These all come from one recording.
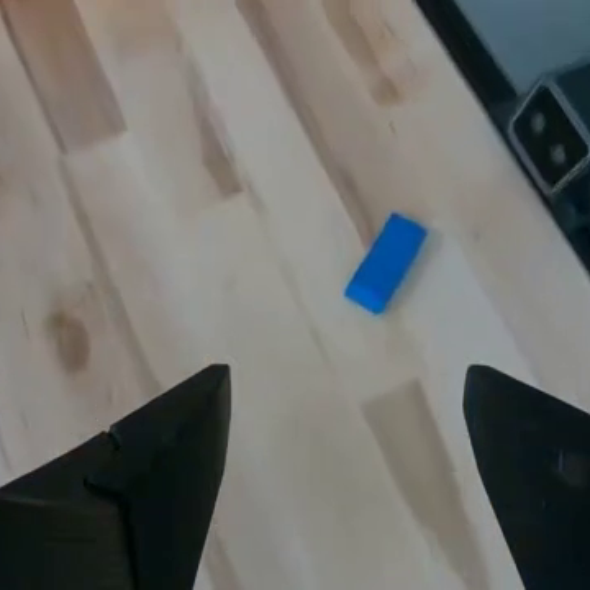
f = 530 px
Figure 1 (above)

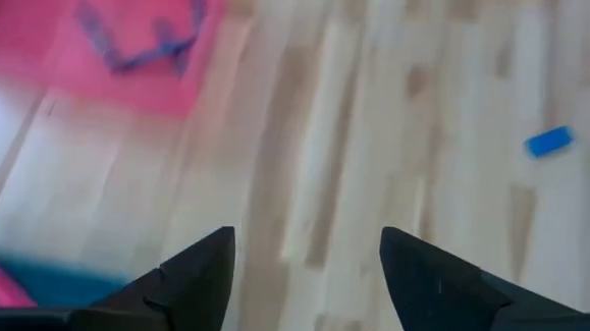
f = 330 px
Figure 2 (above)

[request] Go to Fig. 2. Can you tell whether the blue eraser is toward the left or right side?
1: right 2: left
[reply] 1
